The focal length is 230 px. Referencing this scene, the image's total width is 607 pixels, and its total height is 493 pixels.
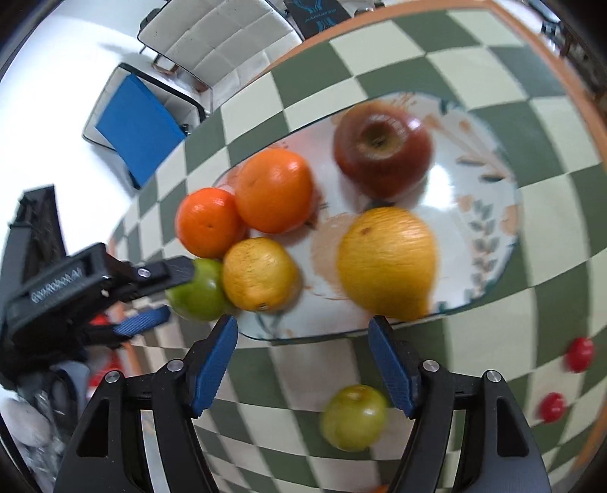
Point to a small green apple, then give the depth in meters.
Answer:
(353, 416), 0.139 meters

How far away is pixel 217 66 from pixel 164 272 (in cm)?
92.8

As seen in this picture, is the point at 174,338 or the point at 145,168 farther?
the point at 145,168

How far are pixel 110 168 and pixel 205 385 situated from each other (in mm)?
1170

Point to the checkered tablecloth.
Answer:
(512, 67)

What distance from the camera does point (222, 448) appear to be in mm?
279

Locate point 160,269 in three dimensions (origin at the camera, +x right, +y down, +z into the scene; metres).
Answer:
(-0.085, 0.007, 0.122)

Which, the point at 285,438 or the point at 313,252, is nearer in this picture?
the point at 313,252

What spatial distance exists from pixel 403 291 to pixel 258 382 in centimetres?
20.0

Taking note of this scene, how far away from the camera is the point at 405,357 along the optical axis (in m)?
0.08

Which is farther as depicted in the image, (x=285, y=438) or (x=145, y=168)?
(x=145, y=168)

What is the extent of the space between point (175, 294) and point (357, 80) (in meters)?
0.25

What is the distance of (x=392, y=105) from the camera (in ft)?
0.35

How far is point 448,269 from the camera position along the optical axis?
0.457ft

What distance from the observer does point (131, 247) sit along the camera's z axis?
374 mm

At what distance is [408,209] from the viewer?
0.512 ft

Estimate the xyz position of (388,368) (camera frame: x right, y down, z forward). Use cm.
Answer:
(3.6, 4.6, 8.4)

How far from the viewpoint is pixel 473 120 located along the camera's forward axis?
0.11m

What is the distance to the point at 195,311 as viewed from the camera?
17.1cm
